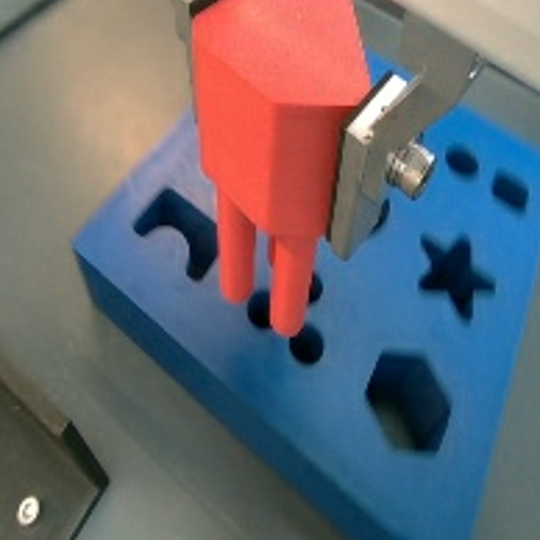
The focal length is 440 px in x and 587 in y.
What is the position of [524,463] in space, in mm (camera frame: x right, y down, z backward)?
(149, 85, -259)

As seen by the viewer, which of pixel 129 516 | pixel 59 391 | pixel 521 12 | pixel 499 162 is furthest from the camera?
pixel 499 162

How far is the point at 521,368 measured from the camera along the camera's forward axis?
0.28 m

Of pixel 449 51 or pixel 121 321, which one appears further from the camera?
pixel 121 321

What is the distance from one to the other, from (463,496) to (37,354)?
0.781 feet

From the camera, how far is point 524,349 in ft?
0.95

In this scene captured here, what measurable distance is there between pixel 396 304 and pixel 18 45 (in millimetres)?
360

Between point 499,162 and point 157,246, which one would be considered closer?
point 157,246

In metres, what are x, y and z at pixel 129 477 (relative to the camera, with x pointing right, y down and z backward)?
(-0.076, 0.084, -0.235)

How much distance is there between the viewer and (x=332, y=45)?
0.12m

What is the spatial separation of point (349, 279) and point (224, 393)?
82 millimetres

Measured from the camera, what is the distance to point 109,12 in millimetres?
401

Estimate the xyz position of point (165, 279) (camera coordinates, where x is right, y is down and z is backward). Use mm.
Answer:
(-56, 4, -230)

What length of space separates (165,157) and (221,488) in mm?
149

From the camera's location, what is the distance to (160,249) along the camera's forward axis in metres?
0.24

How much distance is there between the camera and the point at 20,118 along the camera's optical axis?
336 millimetres

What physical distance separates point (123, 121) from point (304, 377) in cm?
22.8

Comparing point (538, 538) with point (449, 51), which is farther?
point (538, 538)

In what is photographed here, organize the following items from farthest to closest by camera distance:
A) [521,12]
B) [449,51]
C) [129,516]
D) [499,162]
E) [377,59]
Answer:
[377,59] → [499,162] → [129,516] → [449,51] → [521,12]

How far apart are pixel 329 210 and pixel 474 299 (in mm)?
152

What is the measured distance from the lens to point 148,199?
252 mm

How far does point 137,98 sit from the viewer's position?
14.02 inches

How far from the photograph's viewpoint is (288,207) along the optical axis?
127mm
